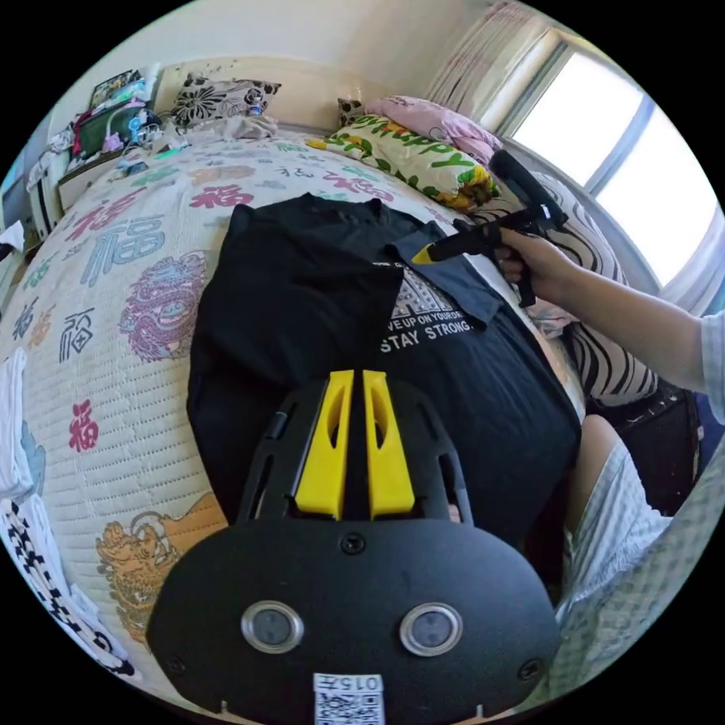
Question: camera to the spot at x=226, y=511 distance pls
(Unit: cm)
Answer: approximately 14.4 cm

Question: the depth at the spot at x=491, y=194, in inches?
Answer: approximately 38.0 in

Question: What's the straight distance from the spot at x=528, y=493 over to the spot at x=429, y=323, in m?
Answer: approximately 0.319 m

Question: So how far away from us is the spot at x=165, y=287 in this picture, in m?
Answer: approximately 0.217 m

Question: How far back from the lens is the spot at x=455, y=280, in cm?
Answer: approximately 43.3 cm

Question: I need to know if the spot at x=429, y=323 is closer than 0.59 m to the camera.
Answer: yep

